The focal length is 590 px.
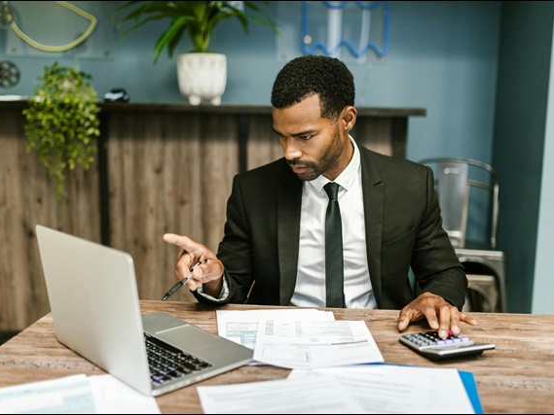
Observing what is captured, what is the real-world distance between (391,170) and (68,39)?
2.36 meters

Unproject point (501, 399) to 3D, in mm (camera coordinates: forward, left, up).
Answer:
(945, -360, -309)

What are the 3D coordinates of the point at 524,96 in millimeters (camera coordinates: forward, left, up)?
(2952, -1238, 556)

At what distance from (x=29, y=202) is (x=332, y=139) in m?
2.01

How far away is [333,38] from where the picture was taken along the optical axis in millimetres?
3312

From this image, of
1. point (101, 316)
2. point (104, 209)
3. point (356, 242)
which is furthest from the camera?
point (104, 209)

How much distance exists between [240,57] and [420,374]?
267cm

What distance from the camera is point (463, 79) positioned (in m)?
3.39

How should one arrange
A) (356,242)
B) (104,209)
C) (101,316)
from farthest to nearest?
(104,209)
(356,242)
(101,316)

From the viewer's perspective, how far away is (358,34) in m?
3.38

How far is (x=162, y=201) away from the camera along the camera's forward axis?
9.97 ft

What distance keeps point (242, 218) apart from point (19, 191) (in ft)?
5.72

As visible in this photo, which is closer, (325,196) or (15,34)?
(325,196)

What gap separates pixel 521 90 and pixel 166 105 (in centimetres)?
178

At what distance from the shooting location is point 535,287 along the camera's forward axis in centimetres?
280

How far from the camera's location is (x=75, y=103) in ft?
9.30

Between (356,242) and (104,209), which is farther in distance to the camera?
(104,209)

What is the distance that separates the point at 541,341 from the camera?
1204 millimetres

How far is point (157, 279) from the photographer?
311cm

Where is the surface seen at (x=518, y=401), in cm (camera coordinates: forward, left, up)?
(94, -38, -31)

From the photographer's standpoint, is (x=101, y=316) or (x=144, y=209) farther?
(x=144, y=209)

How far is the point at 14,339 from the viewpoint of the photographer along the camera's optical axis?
1.19 metres

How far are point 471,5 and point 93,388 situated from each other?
10.1 ft
